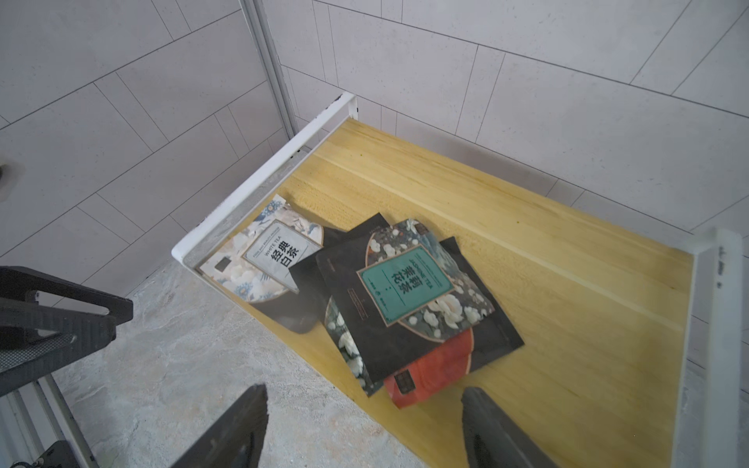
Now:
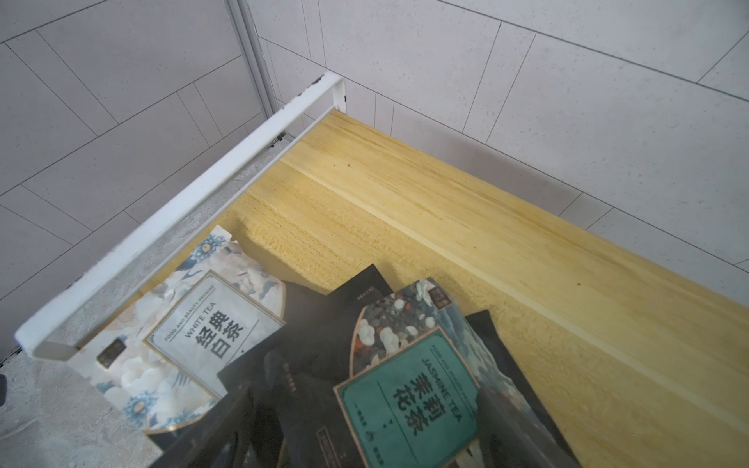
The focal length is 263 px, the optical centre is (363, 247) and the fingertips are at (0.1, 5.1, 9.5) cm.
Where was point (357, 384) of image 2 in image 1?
[369, 270]
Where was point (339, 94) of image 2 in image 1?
[353, 107]
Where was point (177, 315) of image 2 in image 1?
[259, 243]
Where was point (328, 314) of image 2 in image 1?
[351, 235]
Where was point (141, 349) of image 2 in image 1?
[240, 261]
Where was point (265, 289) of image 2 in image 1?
[311, 228]
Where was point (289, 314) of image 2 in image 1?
[326, 243]
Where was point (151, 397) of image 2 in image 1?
[249, 286]
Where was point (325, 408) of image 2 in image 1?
[352, 280]
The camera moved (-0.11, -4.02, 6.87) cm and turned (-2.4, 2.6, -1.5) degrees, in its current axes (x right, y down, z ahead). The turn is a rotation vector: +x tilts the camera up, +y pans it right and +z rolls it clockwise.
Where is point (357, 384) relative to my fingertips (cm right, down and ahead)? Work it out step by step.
In image 1: (369, 270)
Lens distortion: small
Corrected for the turn = (369, 270) rotated by (2.4, -2.6, 1.5) degrees = (357, 259)
Parallax in y = 259 - 384 = -125 px
Pixels from centre = 259 - 247 = 12 px
Depth = (focal length × move down - pixels from centre × move ahead) / parallax = (263 × (-4.02) - 12 × 6.87) / (-125) = (-1057.26 - 82.44) / (-125) = -1139.7 / (-125) = 9.1 cm
Right of the camera ≈ -0.2 cm
Down from the camera ≈ 4.4 cm
From the fingertips = (right, down, depth) - fingertips = (-0.2, 4.4, 9.1) - (0.1, 5.1, 9.5) = (-0.3, -0.7, -0.4) cm
Between the fingers? yes
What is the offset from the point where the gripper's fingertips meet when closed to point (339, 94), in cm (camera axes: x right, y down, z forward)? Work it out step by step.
In image 1: (353, 107)
Lens distortion: small
Corrected for the turn = (353, 107) rotated by (2.4, -2.6, 1.5) degrees = (345, 92)
Parallax in x = 345 - 339 = 6 px, too small to triangulate
Depth ≈ 18.5 cm
Right of the camera ≈ -1.7 cm
Down from the camera ≈ -10.1 cm
From the fingertips = (right, down, depth) - fingertips = (-1.7, -10.1, 18.5) - (0.1, 5.1, 9.5) = (-1.8, -15.2, 9.0) cm
Between the fingers? no
